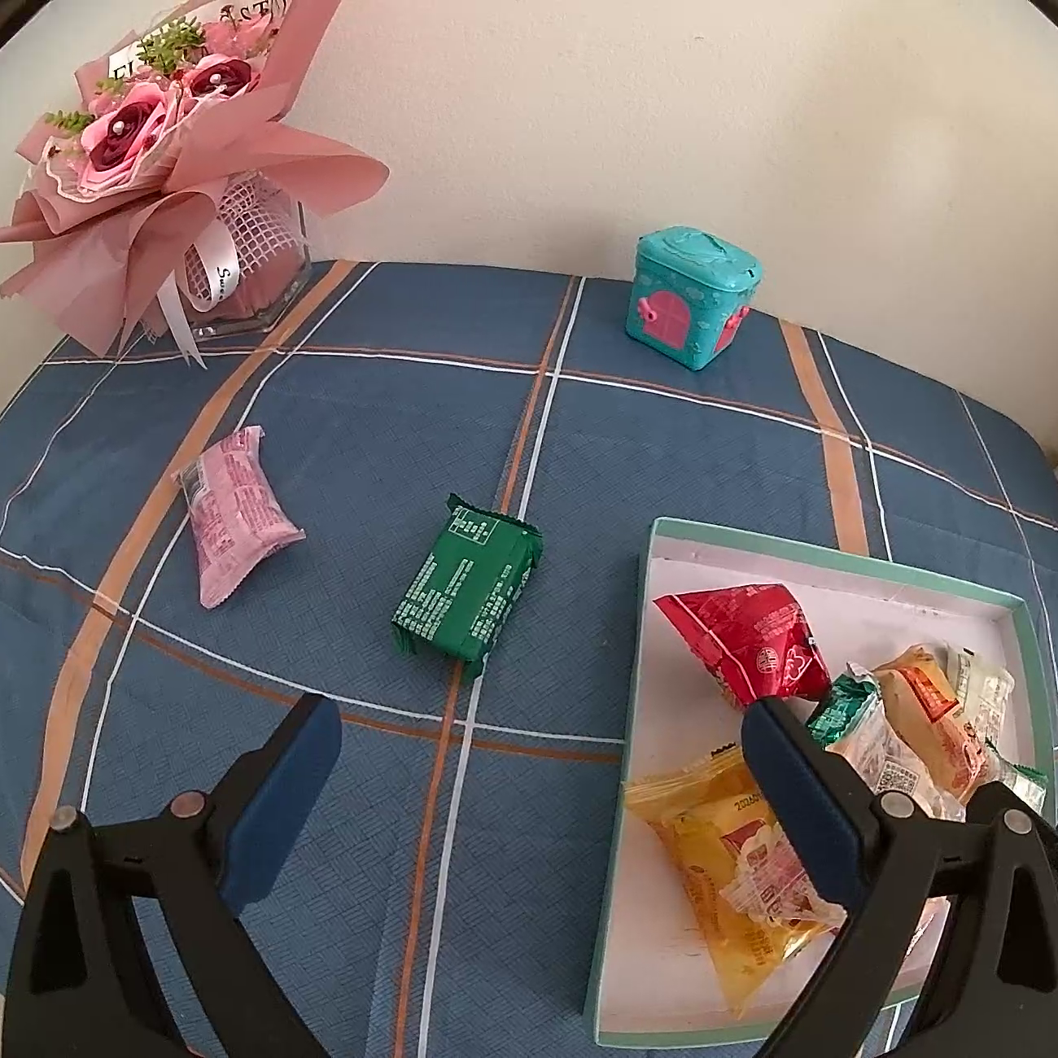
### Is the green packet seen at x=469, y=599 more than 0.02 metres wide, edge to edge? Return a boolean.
true

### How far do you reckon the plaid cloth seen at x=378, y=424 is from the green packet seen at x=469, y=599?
about 14.4 centimetres

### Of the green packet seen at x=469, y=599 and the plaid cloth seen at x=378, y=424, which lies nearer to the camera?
the green packet

